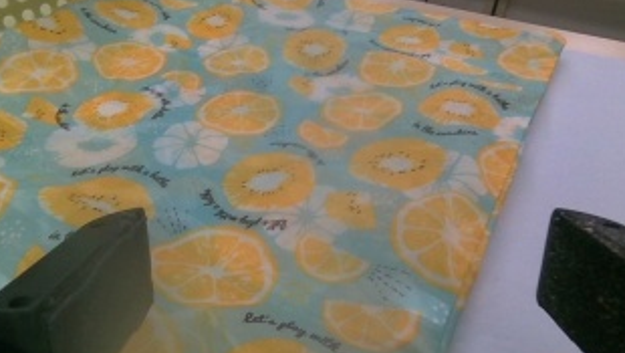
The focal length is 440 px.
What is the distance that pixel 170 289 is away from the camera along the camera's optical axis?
0.519 feet

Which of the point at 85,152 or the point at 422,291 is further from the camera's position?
the point at 85,152

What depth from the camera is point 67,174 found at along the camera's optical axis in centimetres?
21.6

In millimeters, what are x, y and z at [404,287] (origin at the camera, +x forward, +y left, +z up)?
(165, -35, -42)

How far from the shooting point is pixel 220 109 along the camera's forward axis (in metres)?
0.271

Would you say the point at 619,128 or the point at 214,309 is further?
the point at 619,128

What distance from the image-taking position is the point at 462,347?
14.9 cm

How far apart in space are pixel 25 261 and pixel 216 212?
0.078 meters

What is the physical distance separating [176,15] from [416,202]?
10.92 inches

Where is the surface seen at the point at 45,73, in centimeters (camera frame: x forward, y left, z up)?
(28.5, 17.5, 6.7)

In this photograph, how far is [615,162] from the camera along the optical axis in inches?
9.42

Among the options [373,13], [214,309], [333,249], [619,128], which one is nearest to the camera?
[214,309]

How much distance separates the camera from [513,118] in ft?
0.846

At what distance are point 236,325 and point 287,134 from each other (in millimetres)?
130

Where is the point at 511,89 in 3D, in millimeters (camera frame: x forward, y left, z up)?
(287, -128, 56)

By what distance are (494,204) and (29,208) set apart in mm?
203

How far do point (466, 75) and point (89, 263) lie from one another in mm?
280

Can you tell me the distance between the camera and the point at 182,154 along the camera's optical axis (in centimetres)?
23.5

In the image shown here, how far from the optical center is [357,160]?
230mm

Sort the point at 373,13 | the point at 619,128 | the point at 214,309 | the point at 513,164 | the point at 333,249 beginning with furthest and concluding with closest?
the point at 373,13 > the point at 619,128 > the point at 513,164 > the point at 333,249 > the point at 214,309

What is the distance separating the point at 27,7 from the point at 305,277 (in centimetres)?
31.0

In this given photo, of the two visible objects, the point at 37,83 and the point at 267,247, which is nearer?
the point at 267,247

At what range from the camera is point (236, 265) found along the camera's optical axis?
17.8cm
